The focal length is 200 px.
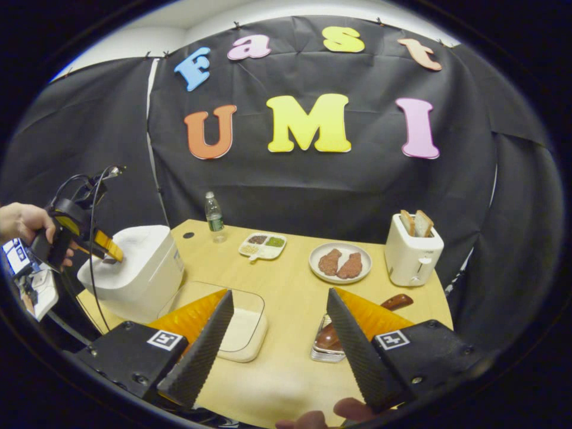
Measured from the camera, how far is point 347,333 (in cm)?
8.9

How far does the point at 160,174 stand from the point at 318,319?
119.6cm

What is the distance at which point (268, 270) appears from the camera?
60.5cm

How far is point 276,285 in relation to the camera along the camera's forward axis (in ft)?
1.76

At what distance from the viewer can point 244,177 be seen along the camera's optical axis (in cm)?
90.9

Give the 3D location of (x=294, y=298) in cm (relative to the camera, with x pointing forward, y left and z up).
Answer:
(48.0, -2.6, -26.2)

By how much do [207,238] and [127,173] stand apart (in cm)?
65.0

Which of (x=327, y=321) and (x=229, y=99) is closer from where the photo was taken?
(x=327, y=321)

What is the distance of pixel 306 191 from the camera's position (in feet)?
2.80

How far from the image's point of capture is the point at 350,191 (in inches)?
31.34

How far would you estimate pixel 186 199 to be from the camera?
1.04m

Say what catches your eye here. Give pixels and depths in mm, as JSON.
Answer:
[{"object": "wooden table", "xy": [287, 286], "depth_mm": 531}, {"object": "wooden spoon", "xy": [391, 302], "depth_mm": 236}]

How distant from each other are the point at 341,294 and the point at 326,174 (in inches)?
28.96

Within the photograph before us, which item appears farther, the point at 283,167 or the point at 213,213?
the point at 283,167

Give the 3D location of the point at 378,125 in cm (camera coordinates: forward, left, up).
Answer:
(65.7, -39.4, 42.5)

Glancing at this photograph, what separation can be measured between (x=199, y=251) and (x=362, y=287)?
62.6 centimetres

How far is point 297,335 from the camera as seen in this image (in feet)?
1.17

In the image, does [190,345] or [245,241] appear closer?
[190,345]
